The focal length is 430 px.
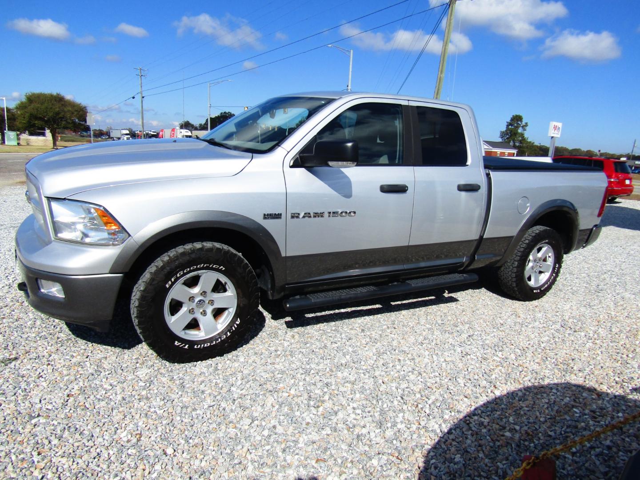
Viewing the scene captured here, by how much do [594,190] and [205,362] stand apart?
453cm

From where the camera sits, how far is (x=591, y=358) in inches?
139

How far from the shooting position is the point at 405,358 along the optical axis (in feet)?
10.9

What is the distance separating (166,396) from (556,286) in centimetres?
480

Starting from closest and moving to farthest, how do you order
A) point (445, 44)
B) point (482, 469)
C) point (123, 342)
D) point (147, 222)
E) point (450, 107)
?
point (482, 469) → point (147, 222) → point (123, 342) → point (450, 107) → point (445, 44)

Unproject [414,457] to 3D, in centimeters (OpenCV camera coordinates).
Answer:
(51, 117, 232)

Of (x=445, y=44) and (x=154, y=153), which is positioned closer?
(x=154, y=153)

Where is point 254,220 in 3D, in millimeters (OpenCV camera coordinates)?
(-456, -136, 3023)

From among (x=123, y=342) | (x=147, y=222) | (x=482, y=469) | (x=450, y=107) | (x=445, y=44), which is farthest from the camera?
(x=445, y=44)

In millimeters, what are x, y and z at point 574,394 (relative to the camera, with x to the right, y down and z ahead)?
(1756, 1068, 2982)

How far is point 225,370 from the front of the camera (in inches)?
119

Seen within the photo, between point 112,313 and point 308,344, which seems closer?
point 112,313

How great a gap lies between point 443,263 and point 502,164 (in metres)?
1.34

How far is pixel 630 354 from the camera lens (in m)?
3.62

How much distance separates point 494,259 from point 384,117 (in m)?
1.90

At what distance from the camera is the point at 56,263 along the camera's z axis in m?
2.60

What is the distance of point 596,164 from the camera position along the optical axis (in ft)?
50.6

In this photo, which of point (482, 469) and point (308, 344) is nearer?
point (482, 469)

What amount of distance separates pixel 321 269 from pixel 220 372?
3.51ft

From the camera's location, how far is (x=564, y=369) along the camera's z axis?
332 cm

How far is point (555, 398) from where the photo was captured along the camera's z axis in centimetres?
292

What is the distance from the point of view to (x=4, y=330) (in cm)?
334

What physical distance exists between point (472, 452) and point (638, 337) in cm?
266
